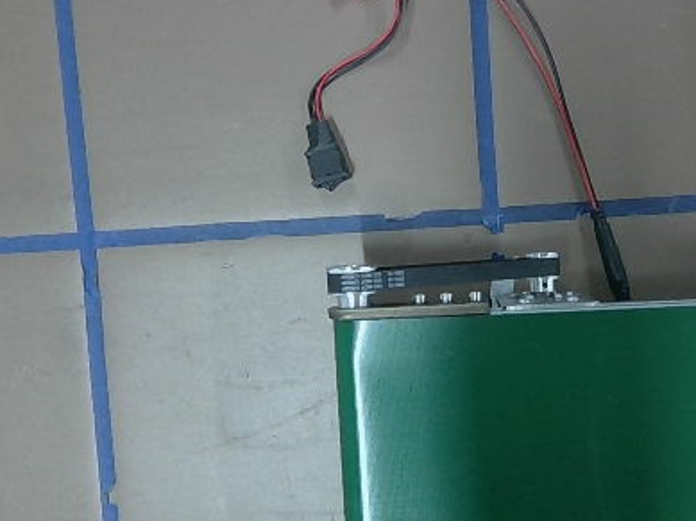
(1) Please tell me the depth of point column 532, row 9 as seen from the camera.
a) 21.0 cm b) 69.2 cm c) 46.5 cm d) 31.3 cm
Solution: c)
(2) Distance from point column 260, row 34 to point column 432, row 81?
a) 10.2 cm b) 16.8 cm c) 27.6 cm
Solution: a)
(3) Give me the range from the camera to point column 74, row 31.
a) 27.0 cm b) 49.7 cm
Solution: b)
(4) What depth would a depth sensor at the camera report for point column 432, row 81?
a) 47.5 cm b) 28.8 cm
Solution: a)
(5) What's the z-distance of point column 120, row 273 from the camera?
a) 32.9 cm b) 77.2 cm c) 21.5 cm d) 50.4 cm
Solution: d)
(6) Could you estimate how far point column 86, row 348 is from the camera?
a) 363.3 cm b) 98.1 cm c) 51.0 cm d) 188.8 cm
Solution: c)
